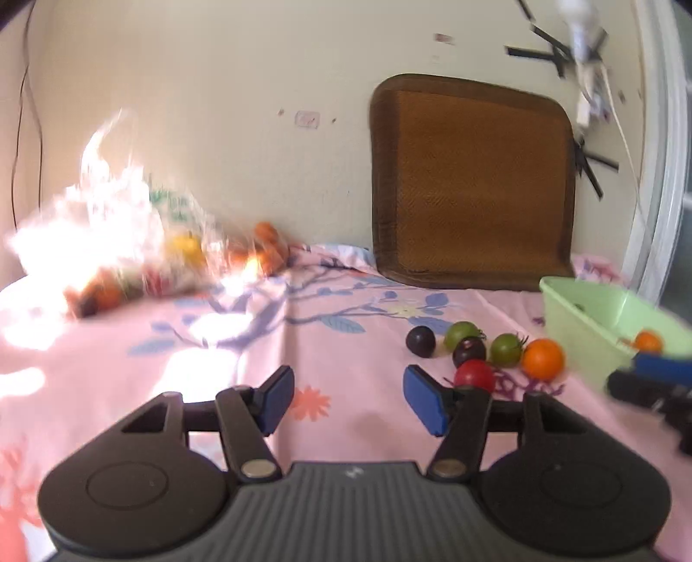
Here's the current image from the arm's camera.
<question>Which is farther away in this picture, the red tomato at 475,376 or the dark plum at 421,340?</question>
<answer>dark plum</answer>
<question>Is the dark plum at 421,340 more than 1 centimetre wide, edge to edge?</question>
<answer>yes</answer>
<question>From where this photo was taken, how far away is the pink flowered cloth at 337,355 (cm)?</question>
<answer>24</answer>
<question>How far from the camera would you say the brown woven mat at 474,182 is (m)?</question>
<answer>0.45</answer>
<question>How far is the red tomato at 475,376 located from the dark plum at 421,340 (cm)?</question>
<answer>6</answer>
